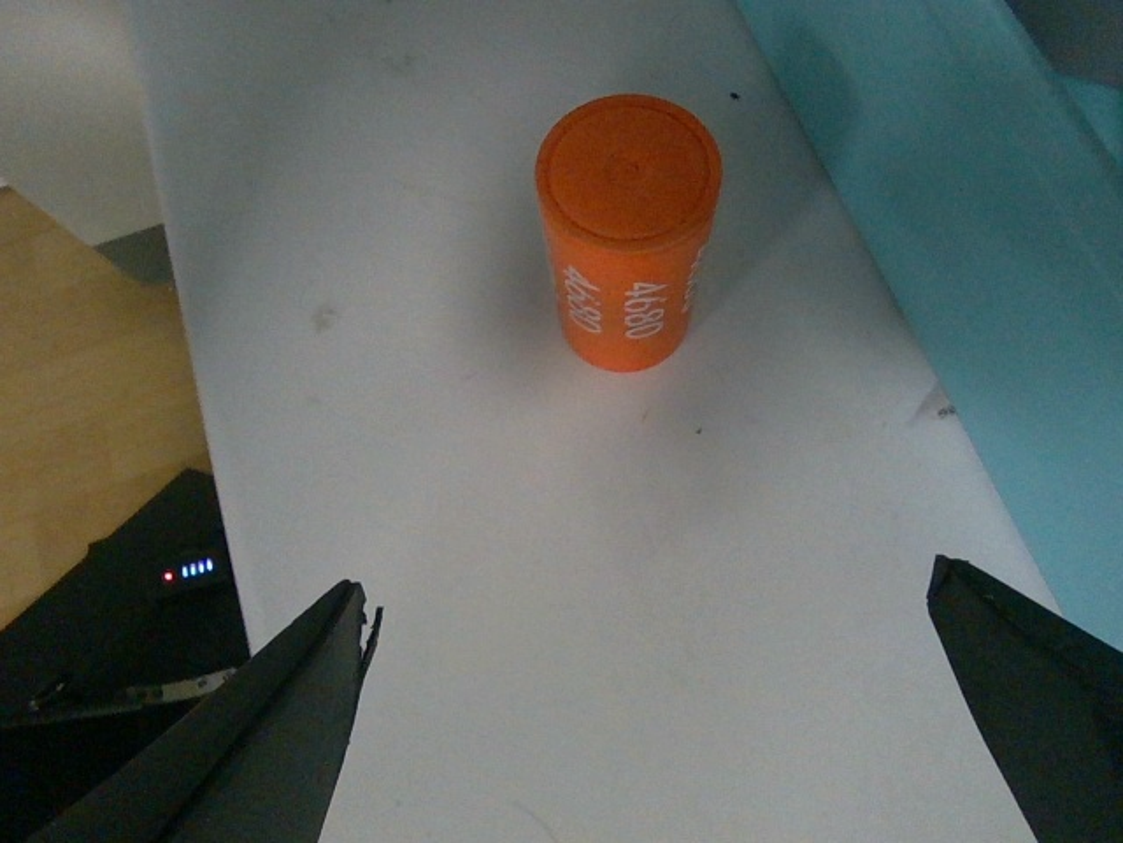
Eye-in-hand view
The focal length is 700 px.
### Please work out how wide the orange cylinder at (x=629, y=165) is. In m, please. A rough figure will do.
Probably around 0.04 metres.

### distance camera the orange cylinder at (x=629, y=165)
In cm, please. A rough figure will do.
That's 17 centimetres.

